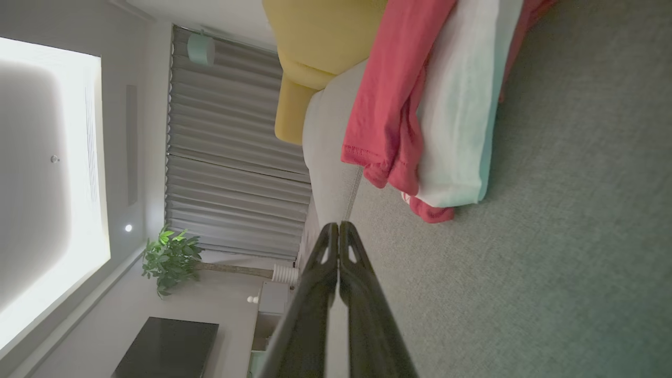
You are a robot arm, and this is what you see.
the spot at (x=101, y=116) depth:
8 feet
the spot at (x=81, y=183) range from camera:
8 feet
the spot at (x=71, y=107) camera range:
7 feet
closer to camera (the spot at (x=404, y=235) vs the spot at (x=614, y=38)):
The spot at (x=614, y=38)
